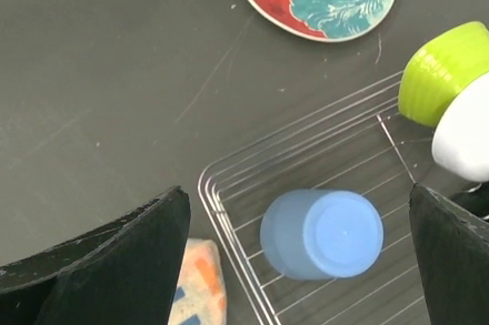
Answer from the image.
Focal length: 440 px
### Suppose a toy car drives from the light blue cup at pixel x=318, y=233 straight to the photo's right side. Does it have to cross the middle of the photo?
No

### To look directly at the light blue cup at pixel x=318, y=233, should a person facing the camera head-on turn right or left?
Left

